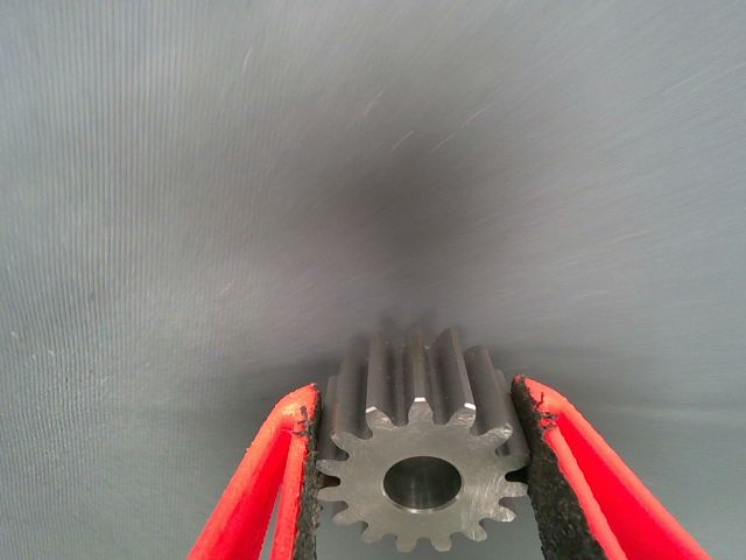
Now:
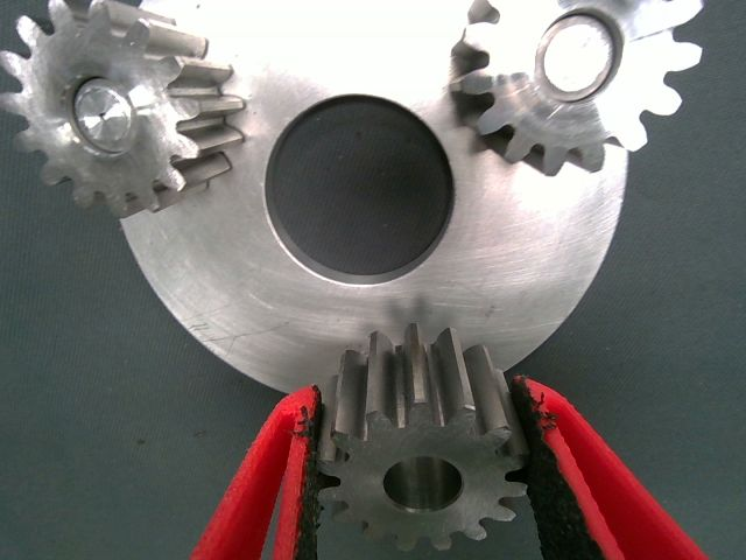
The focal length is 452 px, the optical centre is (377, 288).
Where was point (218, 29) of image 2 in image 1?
out of view
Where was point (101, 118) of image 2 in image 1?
out of view
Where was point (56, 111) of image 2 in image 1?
out of view
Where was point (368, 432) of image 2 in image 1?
moved
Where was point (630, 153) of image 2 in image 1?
out of view
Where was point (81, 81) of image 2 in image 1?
out of view
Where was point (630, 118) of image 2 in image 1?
out of view
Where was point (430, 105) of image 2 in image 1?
out of view
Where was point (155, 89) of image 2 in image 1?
out of view
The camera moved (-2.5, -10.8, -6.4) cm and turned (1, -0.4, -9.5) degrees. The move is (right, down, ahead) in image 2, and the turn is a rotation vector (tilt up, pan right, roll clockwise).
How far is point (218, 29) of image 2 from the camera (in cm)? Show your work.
In image 1: out of view, so can't triangulate
Depth ≈ 10.3 cm
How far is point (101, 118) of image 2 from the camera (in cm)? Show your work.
In image 1: out of view, so can't triangulate
Depth ≈ 8.8 cm
